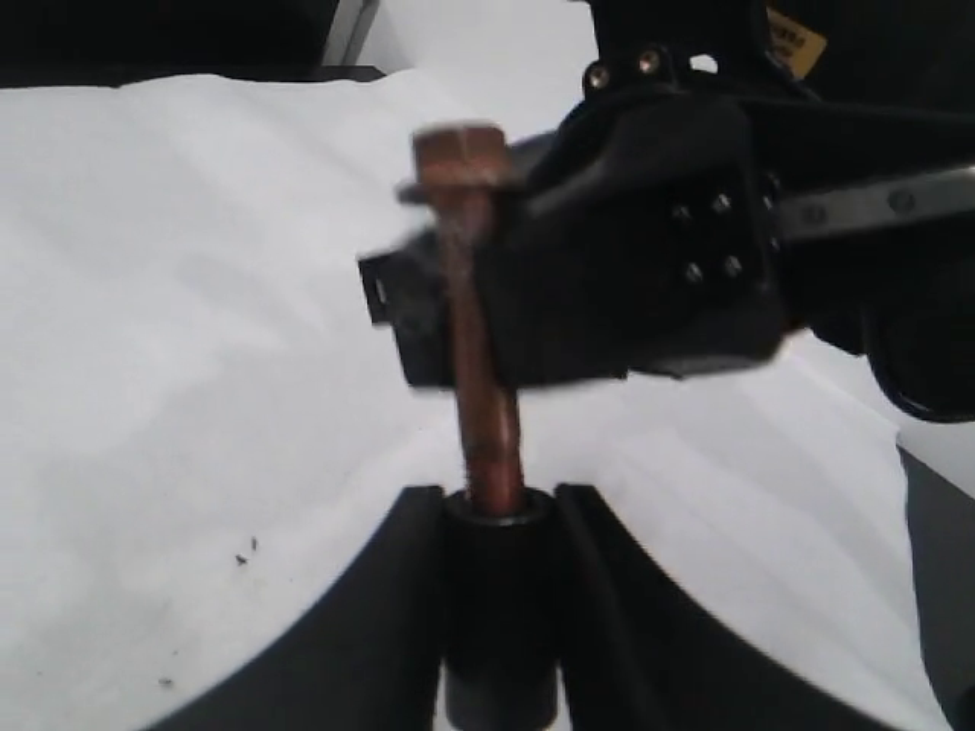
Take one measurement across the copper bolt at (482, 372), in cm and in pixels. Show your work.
Physical size ≈ 5.5 cm
Edge pixels: (458, 123), (497, 517)
Apparent size = √((497 − 458)² + (517 − 123)²) = 396 px
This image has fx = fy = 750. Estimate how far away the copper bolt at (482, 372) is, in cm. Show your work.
Depth = focal length × physical size / apparent size = 750 × 5.5 / 396 = 10.4 cm
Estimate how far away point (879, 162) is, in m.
0.13
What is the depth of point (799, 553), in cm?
44.9
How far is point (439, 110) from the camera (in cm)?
73.5
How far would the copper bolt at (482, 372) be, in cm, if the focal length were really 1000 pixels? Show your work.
Depth = focal length × physical size / apparent size = 1000 × 5.5 / 396 = 13.9 cm
